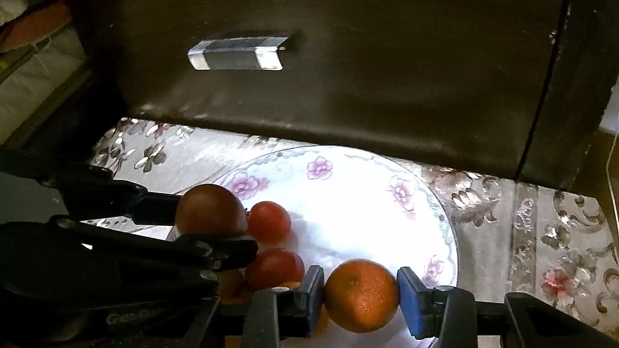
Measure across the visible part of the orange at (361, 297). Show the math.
Real size ≈ 3.0 cm
Edge pixels: (361, 258), (361, 333)
Apparent size = 333 − 258 = 75 px
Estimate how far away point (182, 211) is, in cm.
16.1
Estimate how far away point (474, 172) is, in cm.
24.7
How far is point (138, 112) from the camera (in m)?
0.348
